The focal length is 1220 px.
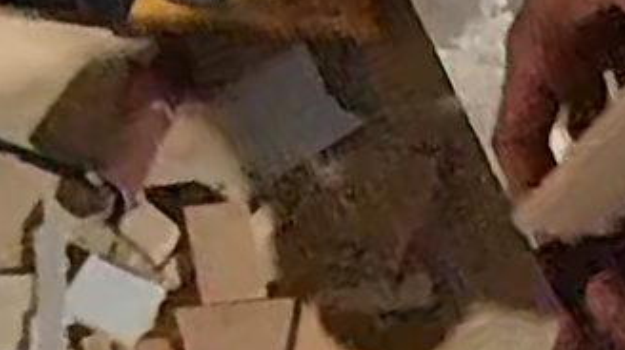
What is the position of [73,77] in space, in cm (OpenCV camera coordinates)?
(-13.7, -5.6, 69.8)

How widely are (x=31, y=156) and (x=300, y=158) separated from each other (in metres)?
0.15

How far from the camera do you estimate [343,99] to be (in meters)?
0.68

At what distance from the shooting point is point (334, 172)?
2.183 feet

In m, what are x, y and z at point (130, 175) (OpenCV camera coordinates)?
(-0.098, 0.000, 0.654)

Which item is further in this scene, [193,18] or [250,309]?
[193,18]

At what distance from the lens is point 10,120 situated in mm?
692

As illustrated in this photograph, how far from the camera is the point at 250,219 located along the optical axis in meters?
0.65

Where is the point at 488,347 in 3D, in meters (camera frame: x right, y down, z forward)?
(0.090, 0.088, 0.632)

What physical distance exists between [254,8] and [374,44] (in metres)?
0.07

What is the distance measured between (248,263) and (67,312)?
9.7 centimetres

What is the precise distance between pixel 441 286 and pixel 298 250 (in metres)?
0.08

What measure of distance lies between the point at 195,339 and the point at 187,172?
9.3 centimetres

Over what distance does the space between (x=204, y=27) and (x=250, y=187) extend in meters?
0.10

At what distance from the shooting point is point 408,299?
2.100 feet

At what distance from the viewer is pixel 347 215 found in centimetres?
65.7

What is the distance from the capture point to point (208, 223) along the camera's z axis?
64.9cm

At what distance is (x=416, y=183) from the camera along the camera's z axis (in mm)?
663

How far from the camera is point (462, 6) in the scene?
161.1 centimetres
